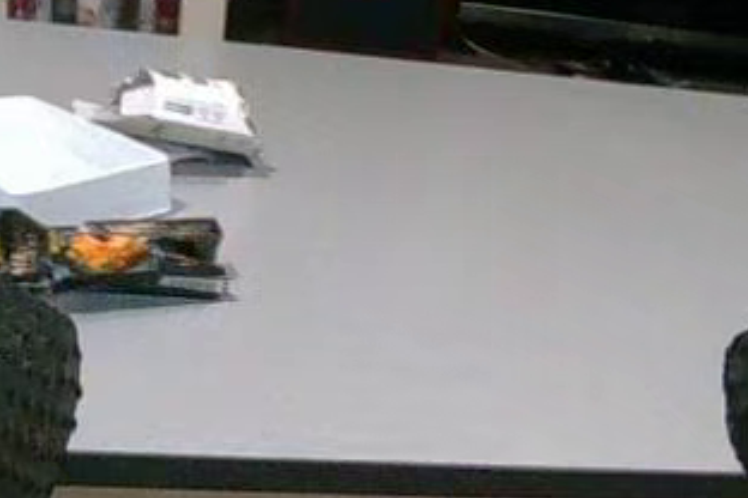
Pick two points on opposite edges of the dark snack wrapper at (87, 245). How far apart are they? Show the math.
Real size ≈ 2.9 cm
Edge pixels: (86, 288), (89, 223)
Size in the image = sqrt((89 - 86)^2 + (288 - 223)^2) = 65 px
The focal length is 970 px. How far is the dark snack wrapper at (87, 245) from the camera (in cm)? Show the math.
Distance = focal length * real size / size in the image = 970 * 2.9 / 65 = 43.3 cm
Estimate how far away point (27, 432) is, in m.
0.09
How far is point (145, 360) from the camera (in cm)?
39.6
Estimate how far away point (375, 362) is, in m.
0.42
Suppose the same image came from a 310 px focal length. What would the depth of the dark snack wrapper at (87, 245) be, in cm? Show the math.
Distance = focal length * real size / size in the image = 310 * 2.9 / 65 = 13.8 cm
